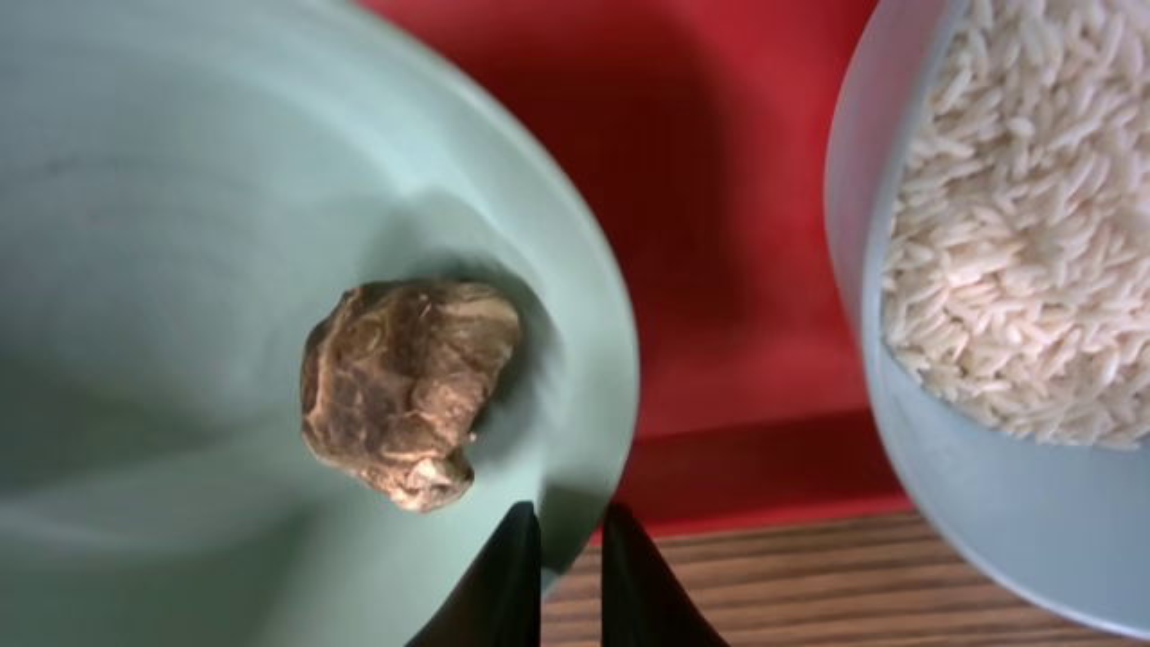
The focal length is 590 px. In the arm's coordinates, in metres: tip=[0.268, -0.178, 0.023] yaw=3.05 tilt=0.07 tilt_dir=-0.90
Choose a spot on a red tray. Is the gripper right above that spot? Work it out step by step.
Red tray: pixel (672, 92)
Going straight down, the gripper lands at: (570, 528)
Gap right in the image: about 0.015 m
Gap up in the image: about 0.067 m
Image right, in the arm's axes = (cos(yaw), sin(yaw)) = (cos(3.05), sin(3.05)) = (-0.996, 0.091)
Image up, in the arm's axes = (-sin(yaw), cos(yaw)) = (-0.091, -0.996)
Move = gap right * image right + gap up * image up = 0.015 * (-0.996, 0.091) + 0.067 * (-0.091, -0.996) = (-0.021, -0.065) m
Target = tip + move = (0.268, -0.178) + (-0.021, -0.065) = (0.247, -0.243) m
Length of the move = sqrt((-0.021)^2 + (-0.065)^2) = 0.068 m
Lined up (within 0.02 m)? 0.068 >= 0.02, so no
